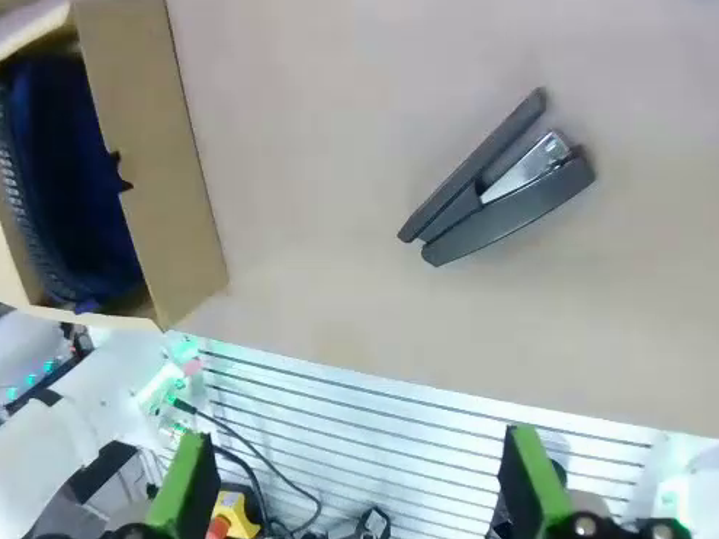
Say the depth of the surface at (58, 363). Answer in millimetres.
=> 2151 mm.
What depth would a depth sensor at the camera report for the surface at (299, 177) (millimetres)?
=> 360 mm.
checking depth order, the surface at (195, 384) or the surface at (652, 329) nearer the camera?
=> The surface at (652, 329).
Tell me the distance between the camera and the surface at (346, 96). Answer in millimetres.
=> 322 mm.
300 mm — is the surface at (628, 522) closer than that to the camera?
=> Nope.
